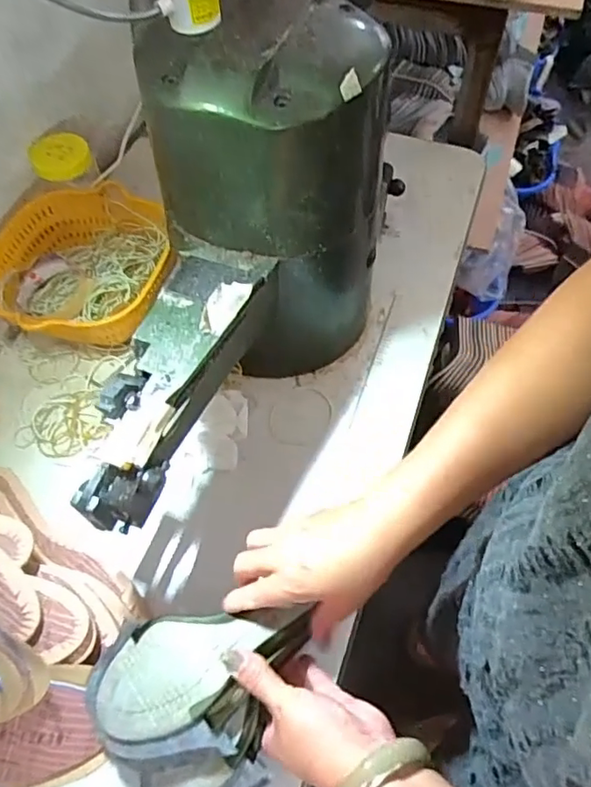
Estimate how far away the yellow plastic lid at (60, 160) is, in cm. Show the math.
Edges: (28, 157), (93, 157)
Actual size ≈ 8.2 cm
Size in the image = 93 - 28 = 65 px
Focal length ≈ 570 px
Depth = focal length * actual size / size in the image = 570 * 8.2 / 65 = 71.9 cm
